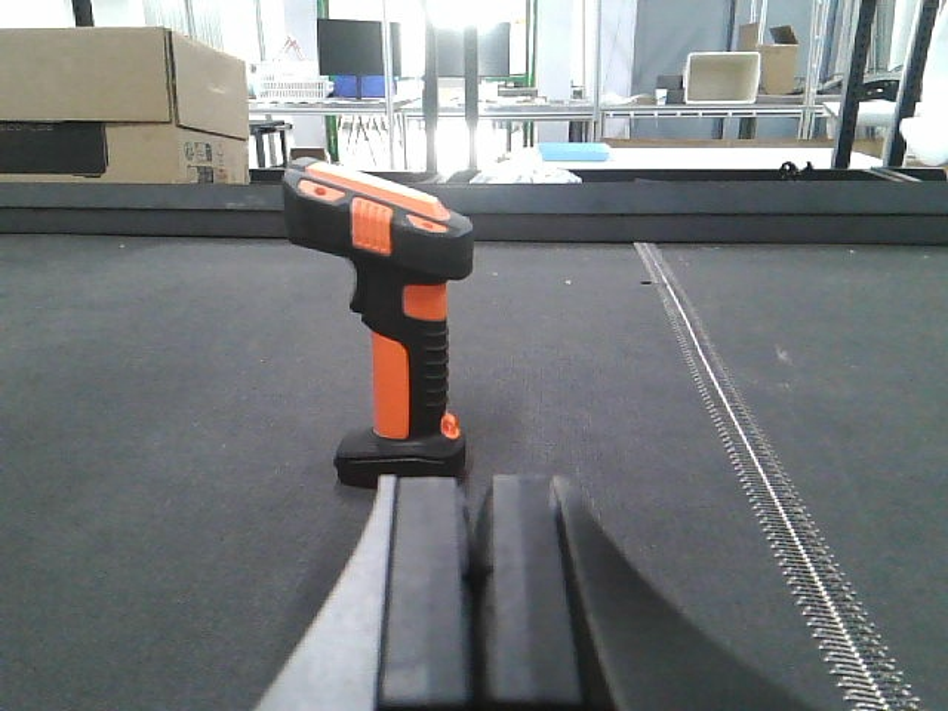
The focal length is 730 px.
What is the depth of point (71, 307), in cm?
79.1
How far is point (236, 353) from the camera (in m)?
0.654
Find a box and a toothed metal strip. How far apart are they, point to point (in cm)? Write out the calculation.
Box: at (107, 104), depth ≈ 108.2 cm
Toothed metal strip: at (856, 658), depth ≈ 31.0 cm
Difference in the image plane ≈ 83.5 cm
Depth difference = 108.2 - 31.0 = 77.2 cm
Distance = sqrt(difference in the image plane^2 + depth difference^2) = sqrt(83.5^2 + 77.2^2) = 113.7 cm
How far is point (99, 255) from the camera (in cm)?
100.5
